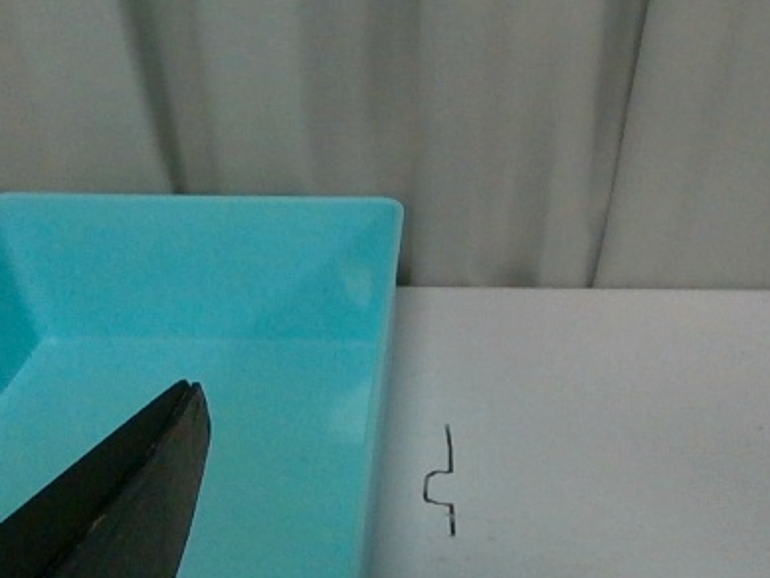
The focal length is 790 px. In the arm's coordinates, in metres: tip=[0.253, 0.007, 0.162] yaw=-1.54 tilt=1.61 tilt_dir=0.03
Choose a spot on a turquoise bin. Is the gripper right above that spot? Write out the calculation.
Turquoise bin: at (86, 367)
Going straight down, the gripper lands: below the picture
Gap right in the picture ≈ -0.217 m
Gap up in the picture ≈ 0.299 m
Picture right, in the arm's axes = (cos(yaw), sin(yaw)) = (cos(-1.54), sin(-1.54)) = (0.031, -1.000)
Picture up, in the arm's axes = (-sin(yaw), cos(yaw)) = (1.000, 0.031)
Move = gap right * picture right + gap up * picture up = -0.217 * (0.031, -1.000) + 0.299 * (1.000, 0.031) = (0.292, 0.226) m
Target = tip + move = (0.253, 0.007) + (0.292, 0.226) = (0.545, 0.233) m
Length of the move = sqrt(0.292^2 + 0.226^2) = 0.369 m
Lined up (within 0.02 m)? 0.369 >= 0.02, so no
